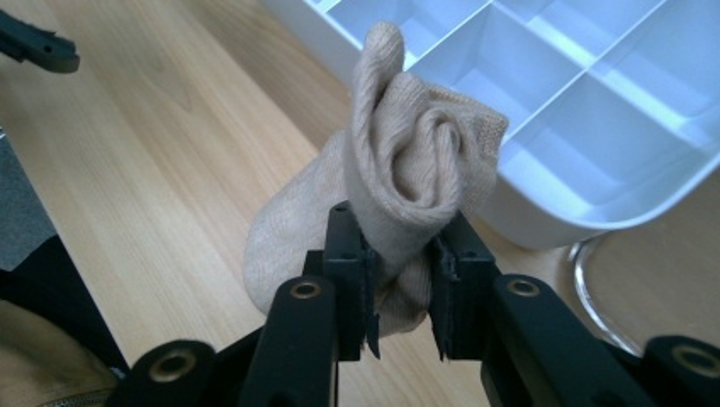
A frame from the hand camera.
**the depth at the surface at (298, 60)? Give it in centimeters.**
27.1 centimeters.

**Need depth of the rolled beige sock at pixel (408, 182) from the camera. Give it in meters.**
0.081 meters.

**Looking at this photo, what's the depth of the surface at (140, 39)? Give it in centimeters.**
29.9 centimeters.

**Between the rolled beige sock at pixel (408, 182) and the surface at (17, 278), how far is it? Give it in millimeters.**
416 millimeters.

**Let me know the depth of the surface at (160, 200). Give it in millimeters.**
253 millimeters.

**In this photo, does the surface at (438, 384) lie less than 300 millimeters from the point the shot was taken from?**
Yes.

